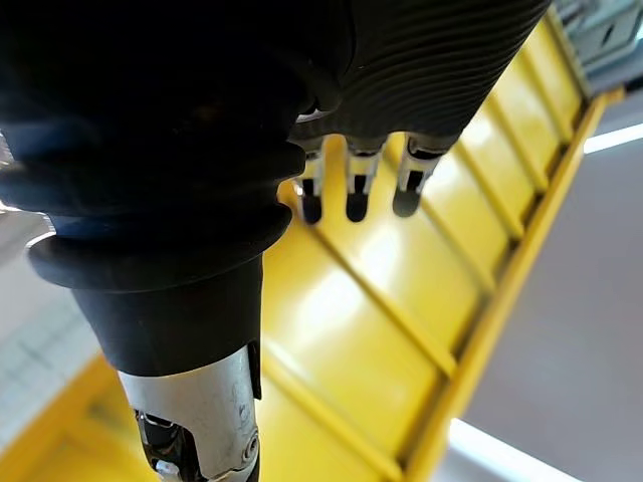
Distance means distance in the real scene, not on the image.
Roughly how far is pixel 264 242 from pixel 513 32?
0.069m

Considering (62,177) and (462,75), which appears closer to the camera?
(62,177)

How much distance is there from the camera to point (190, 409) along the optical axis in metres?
0.083

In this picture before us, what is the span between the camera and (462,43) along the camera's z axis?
0.067 m

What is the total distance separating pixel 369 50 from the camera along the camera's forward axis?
0.219ft

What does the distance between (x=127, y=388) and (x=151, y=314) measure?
0.028 metres

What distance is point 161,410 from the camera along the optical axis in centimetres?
8.1

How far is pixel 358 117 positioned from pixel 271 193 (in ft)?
0.141

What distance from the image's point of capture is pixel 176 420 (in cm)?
8.4

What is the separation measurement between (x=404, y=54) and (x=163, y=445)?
0.119m

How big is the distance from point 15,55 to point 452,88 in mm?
90

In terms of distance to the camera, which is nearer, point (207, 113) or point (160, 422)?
point (207, 113)

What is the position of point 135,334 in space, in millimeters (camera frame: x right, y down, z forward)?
(-42, 19, 71)

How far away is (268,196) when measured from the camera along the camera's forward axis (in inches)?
2.69

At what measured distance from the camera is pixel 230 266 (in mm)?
65

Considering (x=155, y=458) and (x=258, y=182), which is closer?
(x=258, y=182)

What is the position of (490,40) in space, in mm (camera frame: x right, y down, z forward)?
(38, -47, 65)

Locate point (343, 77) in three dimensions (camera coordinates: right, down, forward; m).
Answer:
(0.007, -0.041, 0.071)

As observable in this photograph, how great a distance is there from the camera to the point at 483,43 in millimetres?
66

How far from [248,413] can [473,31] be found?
0.113 m

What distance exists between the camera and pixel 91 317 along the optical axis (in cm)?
7.1
